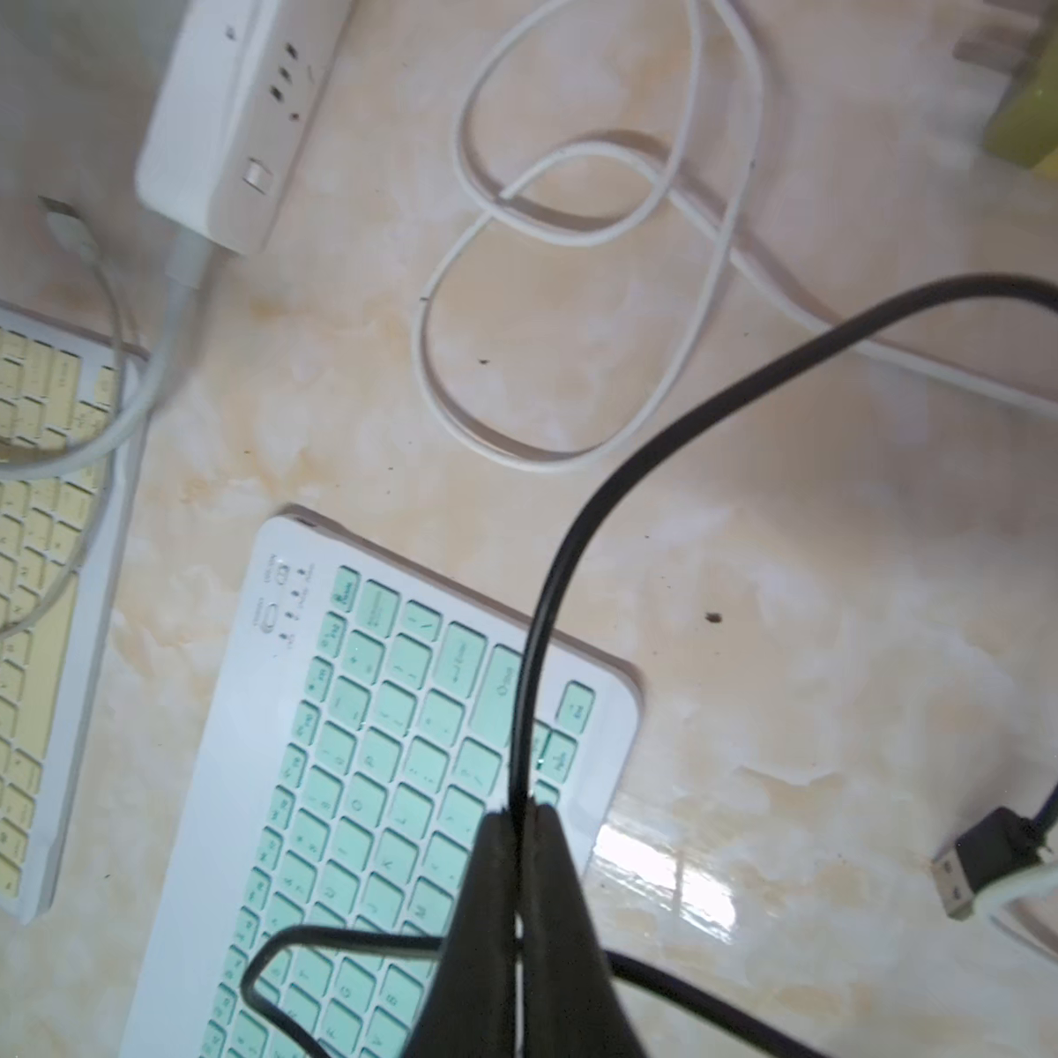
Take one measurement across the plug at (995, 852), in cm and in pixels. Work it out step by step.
Real size ~ 3.1 cm
Opposite edges: (939, 895), (1032, 824)
Size in pixels = sqrt((1032 - 939)**2 + (895 - 824)**2) = 117 px
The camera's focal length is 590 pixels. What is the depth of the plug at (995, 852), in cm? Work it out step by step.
Depth = focal length * real size / size in pixels = 590 * 3.1 / 117 = 15.6 cm
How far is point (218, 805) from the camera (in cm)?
23.7
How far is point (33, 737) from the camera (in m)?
0.27
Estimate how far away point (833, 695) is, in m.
0.17
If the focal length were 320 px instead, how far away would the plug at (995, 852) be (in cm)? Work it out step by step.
Depth = focal length * real size / size in pixels = 320 * 3.1 / 117 = 8.5 cm
